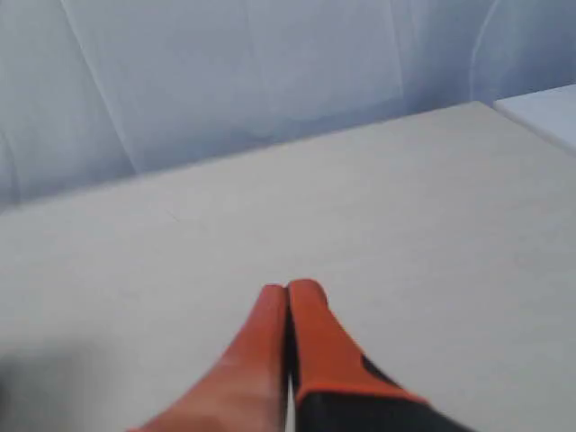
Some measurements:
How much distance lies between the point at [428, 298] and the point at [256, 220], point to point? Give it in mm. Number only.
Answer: 219
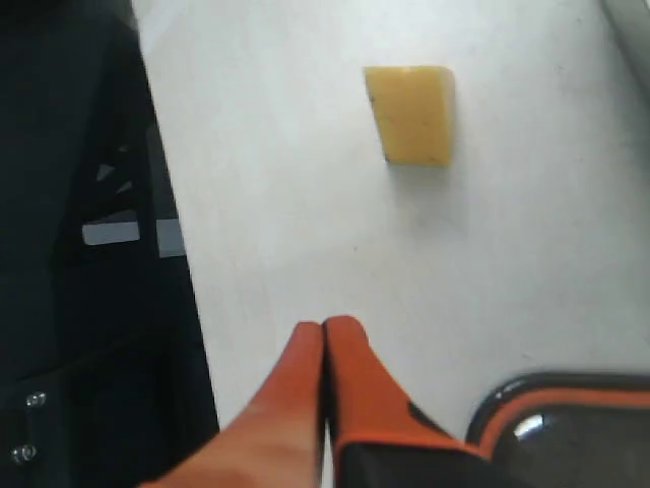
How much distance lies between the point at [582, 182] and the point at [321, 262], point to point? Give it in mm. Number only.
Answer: 135
